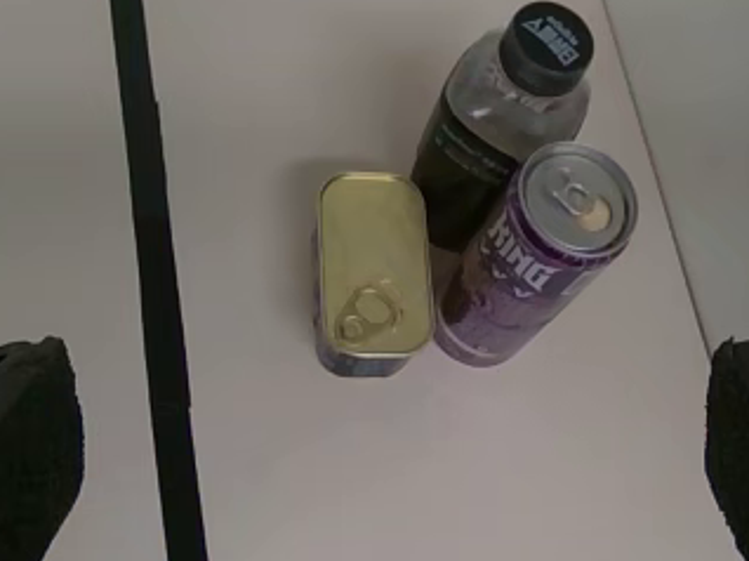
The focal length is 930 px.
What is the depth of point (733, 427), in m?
0.102
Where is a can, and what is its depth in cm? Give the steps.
Location: (561, 222)
Edges: (483, 226), (580, 290)
Apparent size = √((580 − 483)² + (290 − 226)²) = 116 px
Actual size ≈ 5.1 cm
Depth = focal length × actual size / apparent size = 930 × 5.1 / 116 = 40.9 cm
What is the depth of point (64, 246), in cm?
47.8
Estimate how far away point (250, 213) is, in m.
0.513
